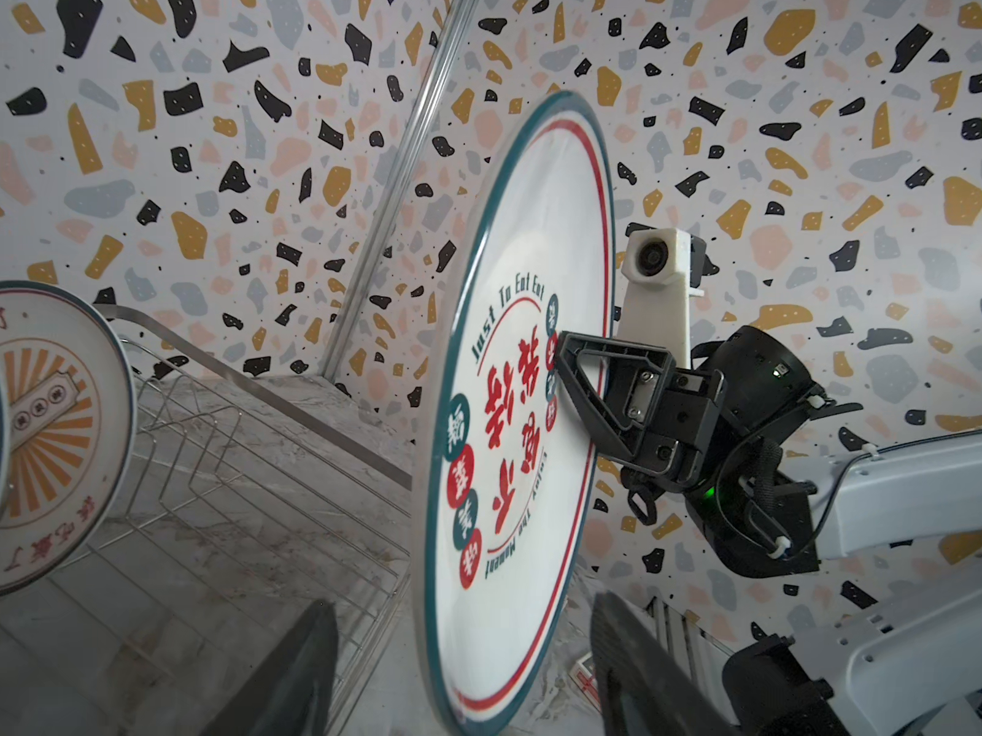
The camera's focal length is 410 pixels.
Operator: In the frame, are the gripper jaws left or right of the red-character plate at x=59, y=351?
Robot: right
Operator: Consider the dish rack at x=255, y=519. Is the red-character plate at x=59, y=351 to its right or its left in the image?
Robot: left
Operator: Relative to where the red-character plate at x=59, y=351 is, is the top plate at x=504, y=461 closer to the lens or farther from it?
Robot: closer
